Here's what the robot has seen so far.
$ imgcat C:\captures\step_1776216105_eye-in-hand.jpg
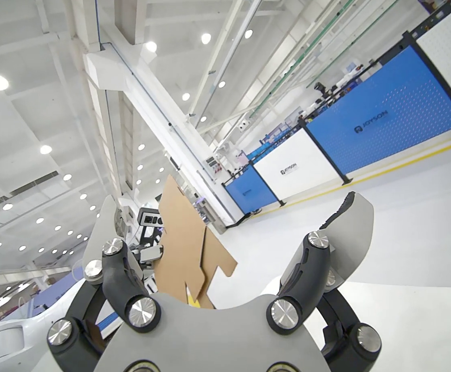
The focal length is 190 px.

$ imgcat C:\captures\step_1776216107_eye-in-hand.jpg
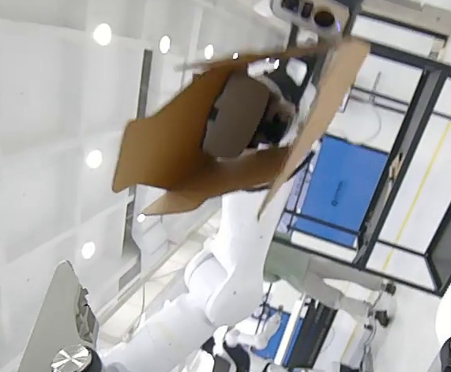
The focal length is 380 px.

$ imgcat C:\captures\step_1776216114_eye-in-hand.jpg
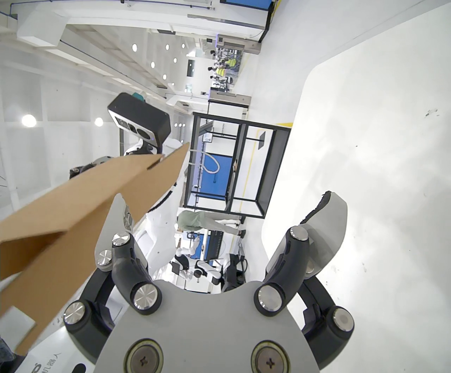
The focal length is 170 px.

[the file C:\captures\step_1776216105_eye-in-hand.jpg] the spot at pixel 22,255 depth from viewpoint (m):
5.08
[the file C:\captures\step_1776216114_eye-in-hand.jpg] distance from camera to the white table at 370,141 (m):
0.25
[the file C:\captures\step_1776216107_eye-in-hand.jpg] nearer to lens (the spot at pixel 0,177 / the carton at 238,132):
carton at 238,132
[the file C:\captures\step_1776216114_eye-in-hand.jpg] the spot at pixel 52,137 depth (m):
3.03
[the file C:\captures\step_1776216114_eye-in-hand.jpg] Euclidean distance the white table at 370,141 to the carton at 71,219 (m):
0.39
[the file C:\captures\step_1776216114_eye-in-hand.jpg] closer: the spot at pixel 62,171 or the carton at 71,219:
carton at 71,219
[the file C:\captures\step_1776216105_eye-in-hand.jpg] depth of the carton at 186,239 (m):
0.27
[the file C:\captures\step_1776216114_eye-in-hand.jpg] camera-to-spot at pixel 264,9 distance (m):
3.23
